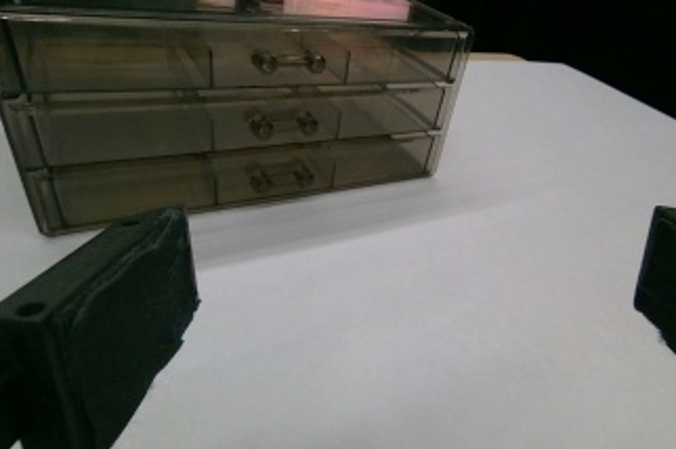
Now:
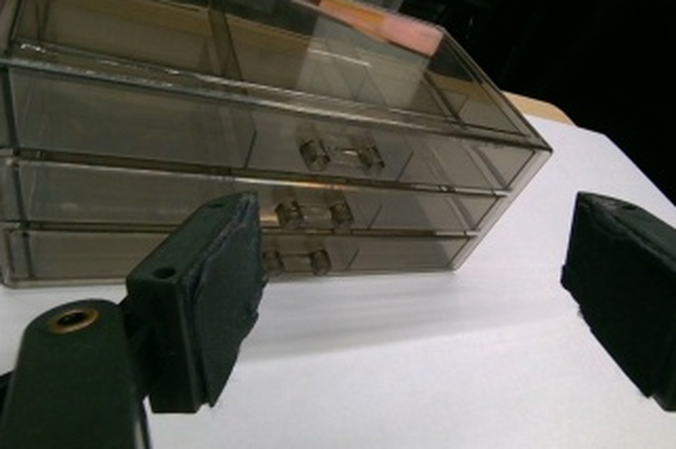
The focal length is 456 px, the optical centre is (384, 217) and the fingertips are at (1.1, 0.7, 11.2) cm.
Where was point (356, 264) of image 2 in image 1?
[339, 180]
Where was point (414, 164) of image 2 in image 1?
[355, 63]
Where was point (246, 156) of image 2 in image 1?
[209, 74]
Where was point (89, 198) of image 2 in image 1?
[94, 136]
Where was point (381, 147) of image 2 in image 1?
[319, 49]
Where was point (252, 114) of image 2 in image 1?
[203, 30]
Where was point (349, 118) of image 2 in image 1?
[282, 21]
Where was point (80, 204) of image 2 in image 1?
[89, 144]
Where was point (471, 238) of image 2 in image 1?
[434, 137]
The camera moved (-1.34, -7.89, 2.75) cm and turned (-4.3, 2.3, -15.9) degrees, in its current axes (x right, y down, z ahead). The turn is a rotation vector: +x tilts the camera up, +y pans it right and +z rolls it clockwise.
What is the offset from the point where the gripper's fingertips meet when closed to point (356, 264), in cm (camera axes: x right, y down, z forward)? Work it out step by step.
Same point in image 1: (339, 180)
Lens distortion: small
With the camera's turn undone = (339, 180) rotated by (4.3, -2.3, 15.9) degrees = (337, 132)
Disparity in y = 132 - 264 = -132 px
Pixels from centre = 132 - 217 = -85 px
Depth = (focal length * move down - pixels from centre * move ahead) / disparity = (456 * (-7.89) - (-85) * 2.75) / (-132) = (-3597.84 - (-233.75)) / (-132) = -3364.09 / (-132) = 25.5 cm
Right of the camera = (x - centre x) * depth / focal length = (356 - 384) * 25.5 / 456 = -1.6 cm
Down from the camera = (y - centre y) * depth / focal length = (264 - 217) * 25.5 / 456 = 2.6 cm
Offset = (right, down, depth) - fingertips = (-1.6, 2.6, 25.5) - (1.1, 0.7, 11.2) = (-2.7, 1.9, 14.3) cm
Between the fingers? no
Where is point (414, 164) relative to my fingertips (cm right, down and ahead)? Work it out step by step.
Same point in image 1: (355, 63)
Lens distortion: small
With the camera's turn undone = (355, 63) rotated by (4.3, -2.3, 15.9) degrees = (385, 19)
Disparity in y = 19 - 164 = -145 px
Pixels from centre = 19 - 217 = -198 px
Depth = (focal length * move down - pixels from centre * move ahead) / disparity = (456 * (-7.89) - (-198) * 2.75) / (-145) = (-3597.84 - (-544.5)) / (-145) = -3053.34 / (-145) = 21.1 cm
Right of the camera = (x - centre x) * depth / focal length = (414 - 384) * 21.1 / 456 = 1.4 cm
Down from the camera = (y - centre y) * depth / focal length = (164 - 217) * 21.1 / 456 = -2.5 cm
Offset = (right, down, depth) - fingertips = (1.4, -2.5, 21.1) - (1.1, 0.7, 11.2) = (0.3, -3.2, 9.9) cm
Between the fingers? no
